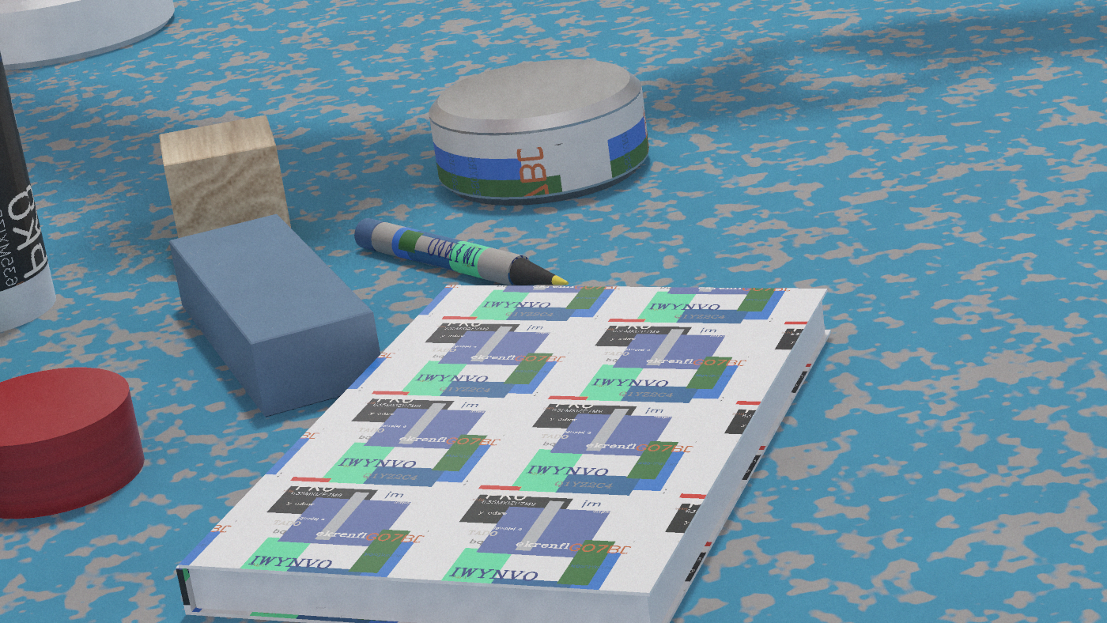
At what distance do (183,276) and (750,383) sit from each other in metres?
0.239

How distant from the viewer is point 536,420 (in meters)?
0.652

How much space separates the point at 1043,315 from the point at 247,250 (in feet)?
0.894

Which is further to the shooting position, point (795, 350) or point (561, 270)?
point (561, 270)

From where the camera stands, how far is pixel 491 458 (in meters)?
0.633

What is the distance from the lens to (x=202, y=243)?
31.54 inches

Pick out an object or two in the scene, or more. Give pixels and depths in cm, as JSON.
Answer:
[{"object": "can", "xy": [539, 132], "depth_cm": 85.8}, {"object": "block", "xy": [223, 175], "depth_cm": 84.6}]

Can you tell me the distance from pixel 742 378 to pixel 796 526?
68 mm

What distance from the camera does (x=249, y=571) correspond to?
0.590 m

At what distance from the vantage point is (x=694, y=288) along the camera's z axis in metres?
0.731

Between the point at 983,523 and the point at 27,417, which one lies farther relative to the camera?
the point at 27,417

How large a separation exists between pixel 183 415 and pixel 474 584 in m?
0.191

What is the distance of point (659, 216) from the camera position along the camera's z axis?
0.843 metres

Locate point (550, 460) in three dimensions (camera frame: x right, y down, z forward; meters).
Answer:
(-0.001, 0.041, 0.627)

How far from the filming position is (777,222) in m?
0.821

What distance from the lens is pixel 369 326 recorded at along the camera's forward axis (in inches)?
28.39

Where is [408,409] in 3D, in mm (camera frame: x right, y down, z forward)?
(-43, 29, 672)

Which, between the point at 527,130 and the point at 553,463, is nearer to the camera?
the point at 553,463
